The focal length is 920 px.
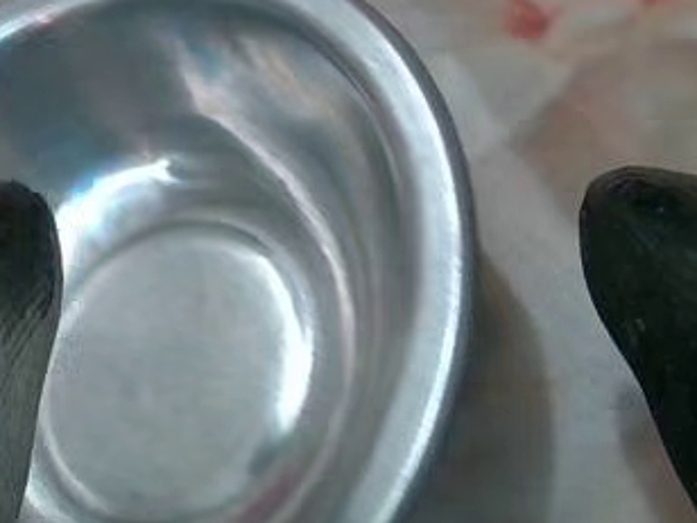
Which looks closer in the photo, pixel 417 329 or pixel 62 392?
pixel 417 329

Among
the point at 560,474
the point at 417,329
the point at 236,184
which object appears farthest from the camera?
the point at 236,184

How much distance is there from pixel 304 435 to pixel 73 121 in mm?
72

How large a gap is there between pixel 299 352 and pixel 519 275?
3.8 centimetres

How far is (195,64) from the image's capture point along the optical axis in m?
0.157

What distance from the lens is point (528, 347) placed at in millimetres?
148

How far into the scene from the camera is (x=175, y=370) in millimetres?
163

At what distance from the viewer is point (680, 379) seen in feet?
0.293

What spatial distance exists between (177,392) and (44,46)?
67mm

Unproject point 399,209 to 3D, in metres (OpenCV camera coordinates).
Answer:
(0.006, -0.007, 0.122)

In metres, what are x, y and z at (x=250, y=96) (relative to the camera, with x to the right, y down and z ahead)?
(-0.017, -0.028, 0.155)

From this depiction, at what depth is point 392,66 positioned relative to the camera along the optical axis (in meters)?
0.128

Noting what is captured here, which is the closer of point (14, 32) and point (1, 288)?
point (1, 288)

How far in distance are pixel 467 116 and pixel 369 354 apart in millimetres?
51

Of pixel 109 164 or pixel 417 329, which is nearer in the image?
pixel 417 329

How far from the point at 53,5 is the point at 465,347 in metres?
0.098

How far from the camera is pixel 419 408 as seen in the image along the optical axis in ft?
0.353

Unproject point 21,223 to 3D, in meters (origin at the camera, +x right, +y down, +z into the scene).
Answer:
(-0.034, -0.004, 0.091)

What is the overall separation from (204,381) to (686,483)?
0.087m

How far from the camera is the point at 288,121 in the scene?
151 mm

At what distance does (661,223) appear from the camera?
0.296ft

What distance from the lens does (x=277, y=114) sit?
0.500 ft

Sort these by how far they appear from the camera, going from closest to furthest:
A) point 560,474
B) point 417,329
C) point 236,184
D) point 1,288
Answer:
point 1,288
point 417,329
point 560,474
point 236,184
